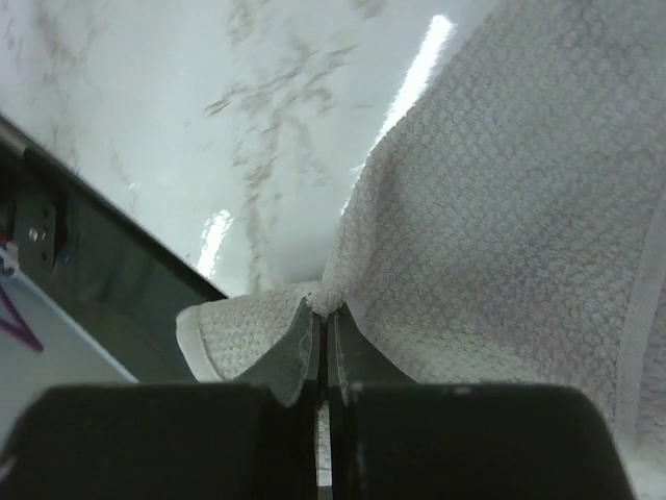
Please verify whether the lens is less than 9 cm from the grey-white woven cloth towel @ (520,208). No
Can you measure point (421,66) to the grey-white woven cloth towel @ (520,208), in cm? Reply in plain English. Looks like 6.4 cm.
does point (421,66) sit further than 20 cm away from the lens No
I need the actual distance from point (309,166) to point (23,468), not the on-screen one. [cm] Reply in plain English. The distance is about 16.7 cm.
